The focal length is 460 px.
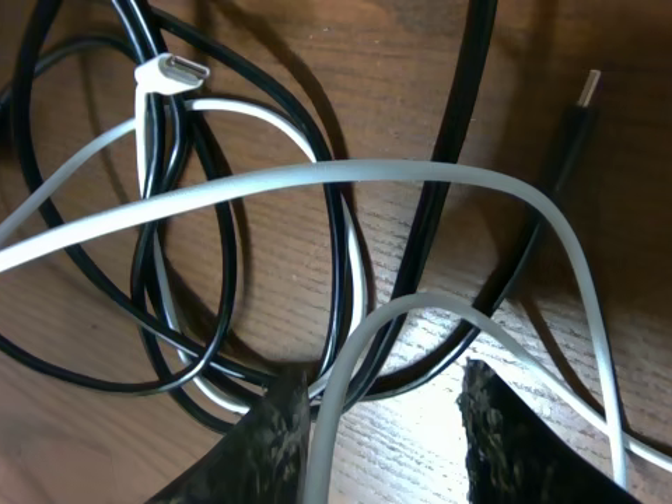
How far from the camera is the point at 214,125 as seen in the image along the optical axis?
141 millimetres

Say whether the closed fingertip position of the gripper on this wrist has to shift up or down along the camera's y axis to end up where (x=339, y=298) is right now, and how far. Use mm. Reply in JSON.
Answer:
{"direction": "up", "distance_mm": 21}

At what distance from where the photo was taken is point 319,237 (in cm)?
13.3

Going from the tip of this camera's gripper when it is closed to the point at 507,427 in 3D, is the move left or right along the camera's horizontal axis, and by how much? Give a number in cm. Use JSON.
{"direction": "right", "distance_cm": 1.8}

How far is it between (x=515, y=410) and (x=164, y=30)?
137mm

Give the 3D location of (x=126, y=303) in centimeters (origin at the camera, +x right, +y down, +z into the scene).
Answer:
(-7.0, 1.7, 16.0)

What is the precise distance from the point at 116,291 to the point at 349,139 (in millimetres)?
97

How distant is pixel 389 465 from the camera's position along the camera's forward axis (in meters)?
0.140

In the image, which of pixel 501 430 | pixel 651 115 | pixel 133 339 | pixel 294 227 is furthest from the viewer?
pixel 133 339

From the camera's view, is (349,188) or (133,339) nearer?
(349,188)

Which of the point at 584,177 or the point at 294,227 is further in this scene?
the point at 294,227

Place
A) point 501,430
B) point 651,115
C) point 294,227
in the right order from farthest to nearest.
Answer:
point 294,227, point 651,115, point 501,430

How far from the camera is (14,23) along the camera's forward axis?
0.171m

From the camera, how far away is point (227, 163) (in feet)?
0.466

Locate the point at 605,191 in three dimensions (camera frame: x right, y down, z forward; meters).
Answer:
(0.060, -0.014, 0.096)

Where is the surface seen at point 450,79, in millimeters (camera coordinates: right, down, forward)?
(27, -41, 106)

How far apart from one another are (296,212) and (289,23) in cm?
5.1

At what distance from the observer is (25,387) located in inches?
8.99

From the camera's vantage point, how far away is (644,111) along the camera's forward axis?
0.089 m

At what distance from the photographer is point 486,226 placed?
11.0 cm

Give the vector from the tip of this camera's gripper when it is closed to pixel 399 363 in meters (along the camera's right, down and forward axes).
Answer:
(0.010, -0.002, 0.035)

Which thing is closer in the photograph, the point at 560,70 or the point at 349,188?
the point at 560,70

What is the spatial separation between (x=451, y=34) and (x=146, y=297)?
132 millimetres

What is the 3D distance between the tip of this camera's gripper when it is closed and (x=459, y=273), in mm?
43

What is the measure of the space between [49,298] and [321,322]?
13.2cm

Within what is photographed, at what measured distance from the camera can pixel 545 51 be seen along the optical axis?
9.5 cm
